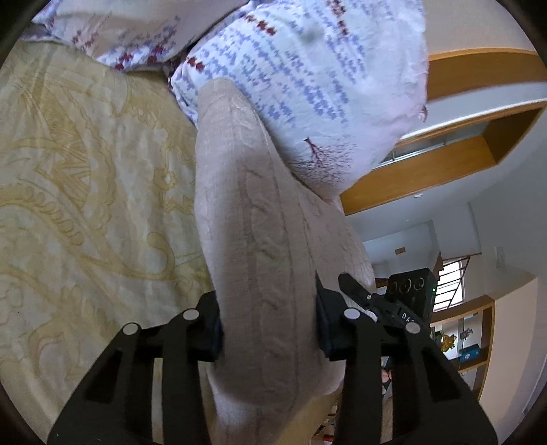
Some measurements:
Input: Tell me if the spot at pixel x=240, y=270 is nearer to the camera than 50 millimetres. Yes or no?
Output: no
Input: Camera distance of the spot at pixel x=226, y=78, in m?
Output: about 0.141 metres
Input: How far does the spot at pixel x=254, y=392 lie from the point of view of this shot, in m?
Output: about 0.066 metres
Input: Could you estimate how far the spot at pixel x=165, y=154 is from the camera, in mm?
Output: about 137 millimetres
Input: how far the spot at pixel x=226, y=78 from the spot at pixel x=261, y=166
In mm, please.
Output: about 107 millimetres
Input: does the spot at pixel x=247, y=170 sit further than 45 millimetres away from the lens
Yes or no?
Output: yes
